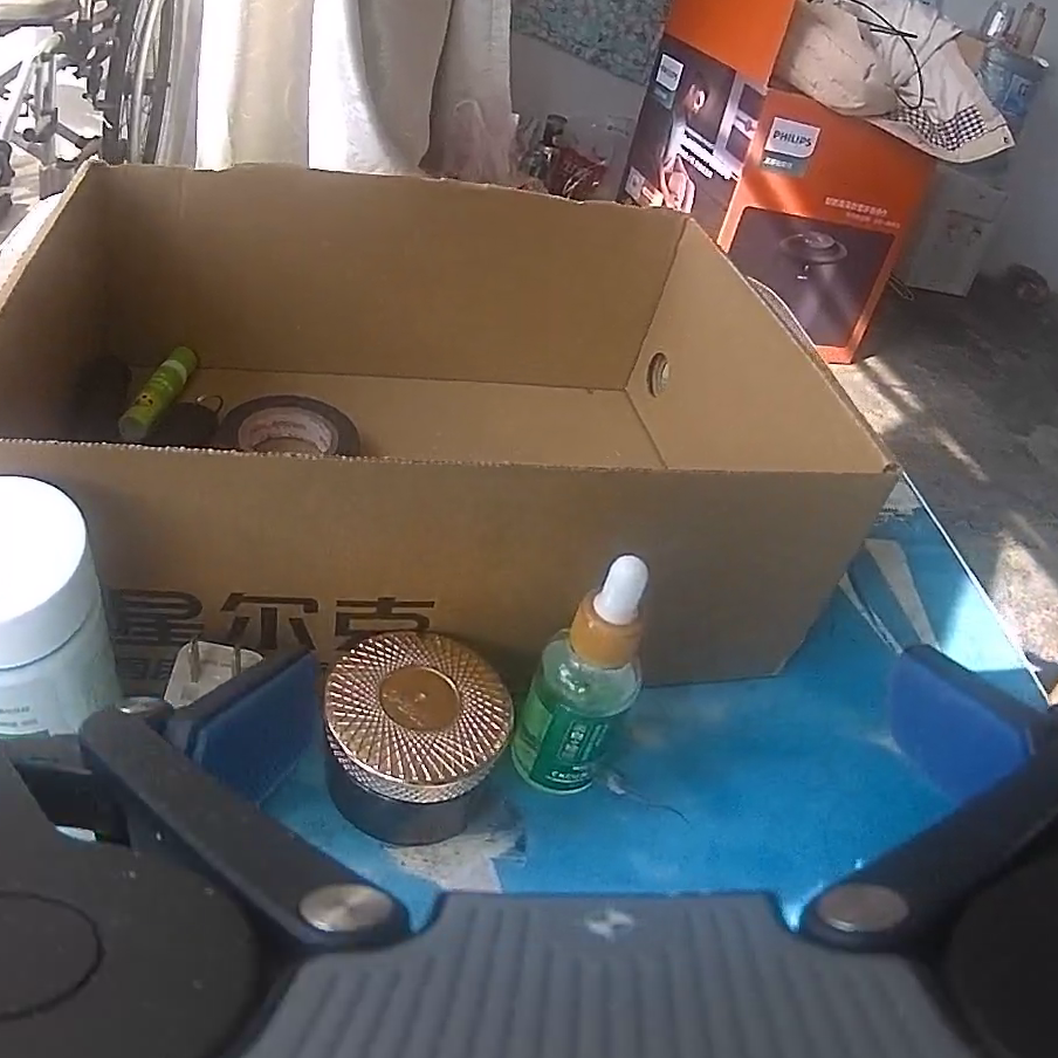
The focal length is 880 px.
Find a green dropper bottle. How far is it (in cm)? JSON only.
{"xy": [588, 682], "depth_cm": 26.7}
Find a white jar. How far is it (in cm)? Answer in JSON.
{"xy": [2, 589], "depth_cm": 16.9}
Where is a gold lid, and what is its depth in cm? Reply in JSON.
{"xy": [418, 729], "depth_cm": 24.9}
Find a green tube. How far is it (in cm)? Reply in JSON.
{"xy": [160, 392], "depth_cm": 38.8}
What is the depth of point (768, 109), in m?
1.415
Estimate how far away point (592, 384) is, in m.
0.514
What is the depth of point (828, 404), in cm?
34.3
